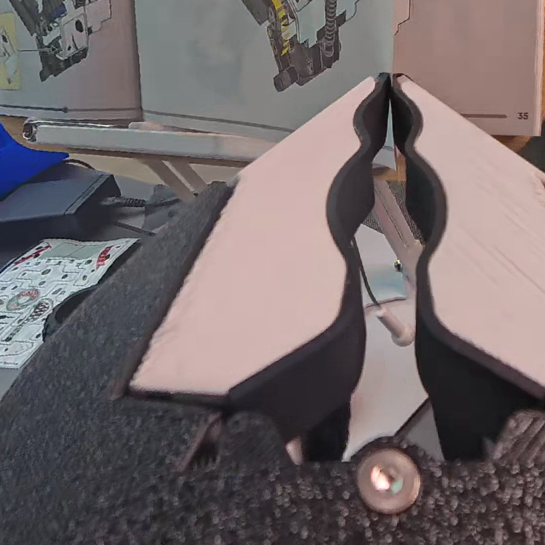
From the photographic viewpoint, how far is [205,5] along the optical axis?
203 millimetres

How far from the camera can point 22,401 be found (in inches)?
2.99

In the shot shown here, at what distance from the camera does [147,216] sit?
0.56m

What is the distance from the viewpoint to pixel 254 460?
0.212ft

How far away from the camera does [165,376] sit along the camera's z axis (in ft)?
0.24

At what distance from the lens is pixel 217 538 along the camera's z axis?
57 mm

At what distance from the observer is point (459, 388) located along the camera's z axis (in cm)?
7.4

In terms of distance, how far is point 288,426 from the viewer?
0.259 ft

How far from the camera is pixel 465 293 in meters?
0.07
